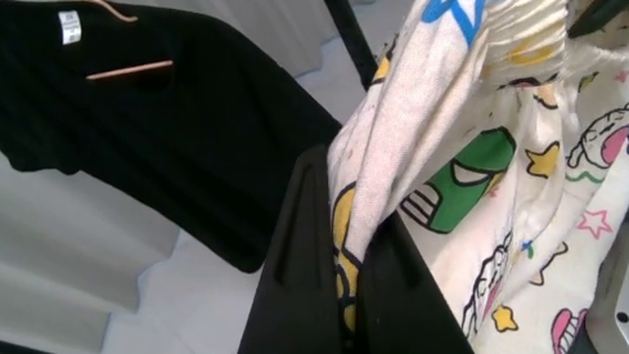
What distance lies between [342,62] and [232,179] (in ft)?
4.14

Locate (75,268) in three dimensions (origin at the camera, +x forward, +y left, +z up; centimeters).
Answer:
(128.9, 75.7, -29.0)

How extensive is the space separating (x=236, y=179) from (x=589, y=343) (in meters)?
0.44

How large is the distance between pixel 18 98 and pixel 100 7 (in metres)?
0.20

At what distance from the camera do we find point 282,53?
1.64 m

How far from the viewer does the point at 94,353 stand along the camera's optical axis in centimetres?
140.1

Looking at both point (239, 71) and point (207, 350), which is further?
point (207, 350)

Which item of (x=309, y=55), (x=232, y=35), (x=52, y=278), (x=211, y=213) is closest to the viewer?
(x=232, y=35)

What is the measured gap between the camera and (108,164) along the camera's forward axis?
23.19 inches

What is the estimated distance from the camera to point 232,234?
766 mm

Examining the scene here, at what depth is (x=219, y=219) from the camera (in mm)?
670

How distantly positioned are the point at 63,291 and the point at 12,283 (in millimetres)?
145

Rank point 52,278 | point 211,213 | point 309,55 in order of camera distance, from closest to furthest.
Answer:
point 211,213, point 52,278, point 309,55

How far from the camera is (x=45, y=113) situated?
1.686 feet

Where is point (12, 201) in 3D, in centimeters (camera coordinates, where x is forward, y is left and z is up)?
(110.5, 83.0, -6.7)

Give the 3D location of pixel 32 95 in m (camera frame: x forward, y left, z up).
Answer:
(0.490, 0.343, 0.099)

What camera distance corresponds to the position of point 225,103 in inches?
18.71

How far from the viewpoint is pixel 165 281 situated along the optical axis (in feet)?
4.81

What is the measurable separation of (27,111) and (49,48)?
127mm

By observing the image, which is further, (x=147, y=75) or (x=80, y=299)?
(x=80, y=299)

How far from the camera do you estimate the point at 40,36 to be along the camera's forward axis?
16.48 inches

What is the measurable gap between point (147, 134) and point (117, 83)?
85 millimetres

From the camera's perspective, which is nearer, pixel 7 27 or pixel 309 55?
pixel 7 27
